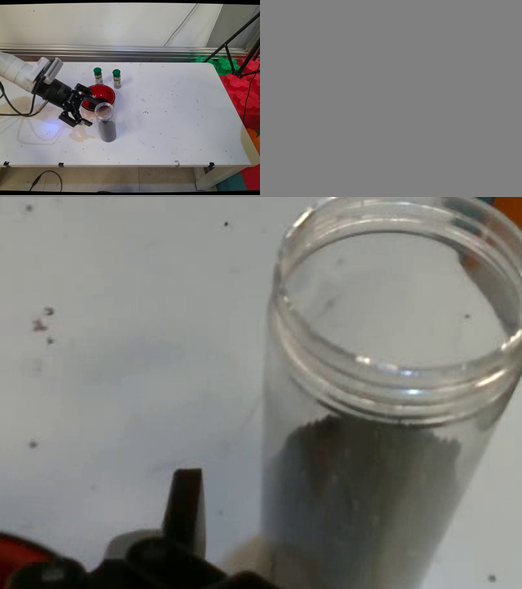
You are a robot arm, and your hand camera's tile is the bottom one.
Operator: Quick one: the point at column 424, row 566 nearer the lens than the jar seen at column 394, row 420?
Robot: No.
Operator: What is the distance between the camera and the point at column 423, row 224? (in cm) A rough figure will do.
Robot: Approximately 20 cm.
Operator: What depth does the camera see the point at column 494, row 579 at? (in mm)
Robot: Approximately 324 mm.
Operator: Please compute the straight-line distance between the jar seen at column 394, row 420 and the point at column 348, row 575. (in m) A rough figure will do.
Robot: Approximately 0.10 m.
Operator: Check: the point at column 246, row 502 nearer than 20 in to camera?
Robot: Yes.
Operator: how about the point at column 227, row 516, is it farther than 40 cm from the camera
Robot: No.
